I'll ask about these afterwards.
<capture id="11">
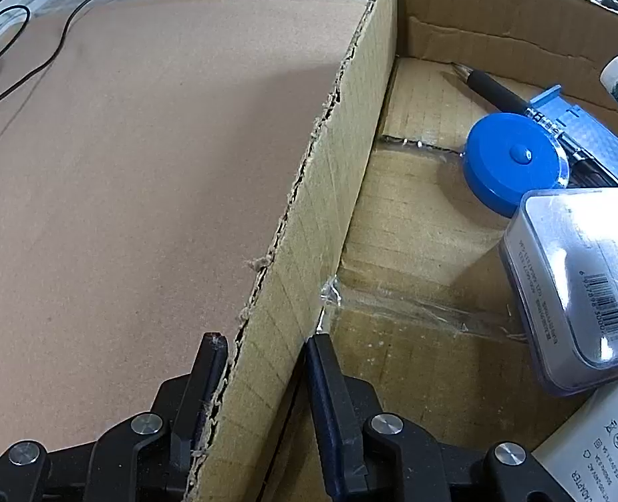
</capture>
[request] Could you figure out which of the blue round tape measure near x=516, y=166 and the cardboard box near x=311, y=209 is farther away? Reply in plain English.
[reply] The blue round tape measure is further.
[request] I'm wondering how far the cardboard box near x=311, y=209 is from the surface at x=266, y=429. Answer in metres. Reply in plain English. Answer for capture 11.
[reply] About 0.059 meters.
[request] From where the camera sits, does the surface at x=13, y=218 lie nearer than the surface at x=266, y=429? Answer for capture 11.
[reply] no
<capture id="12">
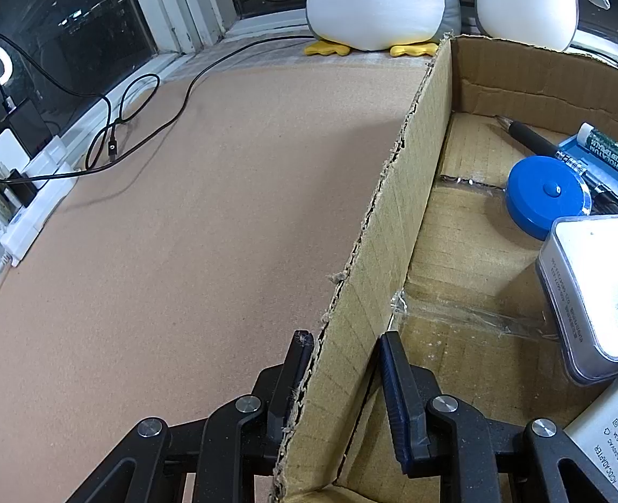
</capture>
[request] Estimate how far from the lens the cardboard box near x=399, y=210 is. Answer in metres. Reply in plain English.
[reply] It's roughly 0.118 meters from the lens.
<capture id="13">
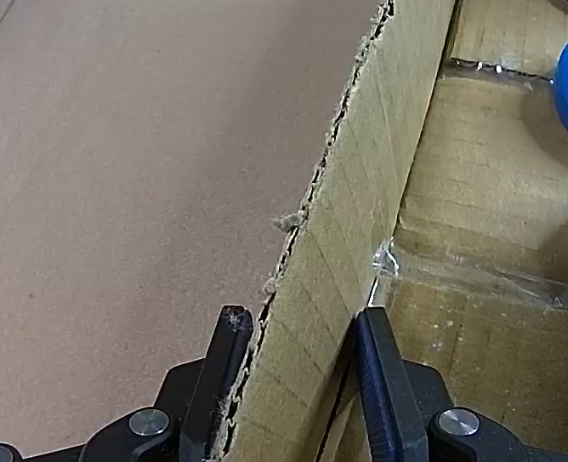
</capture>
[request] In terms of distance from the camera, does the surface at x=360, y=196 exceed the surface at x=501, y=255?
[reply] no
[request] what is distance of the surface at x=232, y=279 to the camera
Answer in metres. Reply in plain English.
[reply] Roughly 0.155 meters from the viewpoint.
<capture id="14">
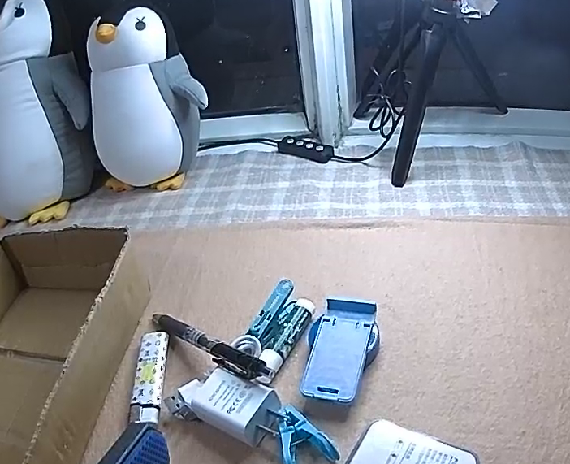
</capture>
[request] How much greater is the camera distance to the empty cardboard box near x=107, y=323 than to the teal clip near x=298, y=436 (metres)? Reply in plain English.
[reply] It's 0.059 meters deeper.
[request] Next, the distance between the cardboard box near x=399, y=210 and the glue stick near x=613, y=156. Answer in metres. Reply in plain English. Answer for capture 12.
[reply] Best guess: 0.159 meters.
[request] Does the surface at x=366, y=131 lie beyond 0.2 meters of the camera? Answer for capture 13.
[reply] no
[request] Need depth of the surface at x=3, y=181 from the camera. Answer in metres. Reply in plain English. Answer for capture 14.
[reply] About 0.546 meters.
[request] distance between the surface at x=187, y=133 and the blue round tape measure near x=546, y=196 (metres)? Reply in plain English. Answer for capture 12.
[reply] Roughly 0.297 meters.
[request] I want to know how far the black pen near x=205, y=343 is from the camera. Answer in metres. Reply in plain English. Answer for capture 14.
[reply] 0.344 meters.
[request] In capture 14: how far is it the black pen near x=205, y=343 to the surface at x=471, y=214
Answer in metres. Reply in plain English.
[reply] They're about 0.272 meters apart.
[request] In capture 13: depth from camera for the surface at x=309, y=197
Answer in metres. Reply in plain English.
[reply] About 0.087 meters.
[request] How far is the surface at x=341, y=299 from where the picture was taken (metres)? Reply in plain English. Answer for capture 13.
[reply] Around 0.110 meters.
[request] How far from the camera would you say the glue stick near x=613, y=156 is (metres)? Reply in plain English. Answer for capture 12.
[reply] 0.132 meters.
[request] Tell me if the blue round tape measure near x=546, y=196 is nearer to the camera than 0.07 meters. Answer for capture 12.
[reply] no
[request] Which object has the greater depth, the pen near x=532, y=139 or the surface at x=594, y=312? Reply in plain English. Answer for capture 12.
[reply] The pen near x=532, y=139 is the farther one.
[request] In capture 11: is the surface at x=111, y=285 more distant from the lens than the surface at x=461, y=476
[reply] yes
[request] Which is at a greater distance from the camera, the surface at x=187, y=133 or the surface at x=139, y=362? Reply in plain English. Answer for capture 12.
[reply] the surface at x=187, y=133
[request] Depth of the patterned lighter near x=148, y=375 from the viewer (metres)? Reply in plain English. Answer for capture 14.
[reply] The depth is 0.344 meters.
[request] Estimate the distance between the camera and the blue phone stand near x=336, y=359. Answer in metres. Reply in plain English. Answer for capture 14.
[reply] 0.321 meters.
